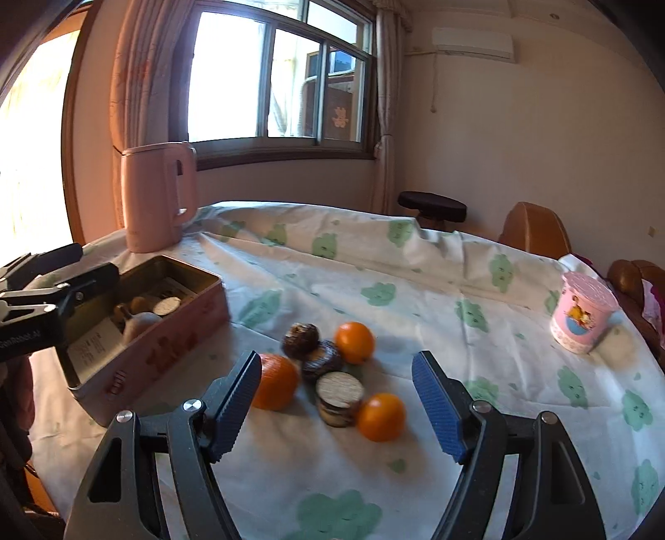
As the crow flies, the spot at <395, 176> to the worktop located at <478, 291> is 236.2 cm.
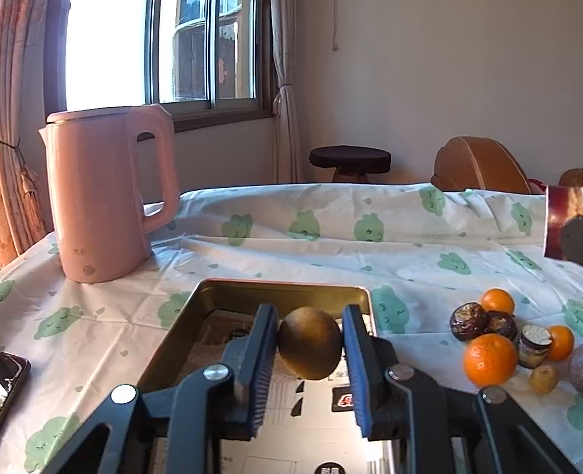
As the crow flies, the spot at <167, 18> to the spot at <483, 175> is 176.8 cm.
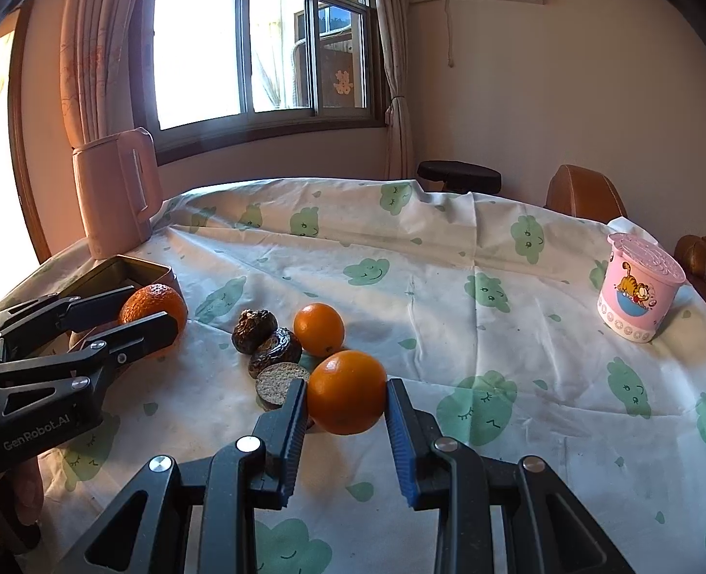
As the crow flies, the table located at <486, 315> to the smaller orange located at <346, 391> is 17.8 cm.
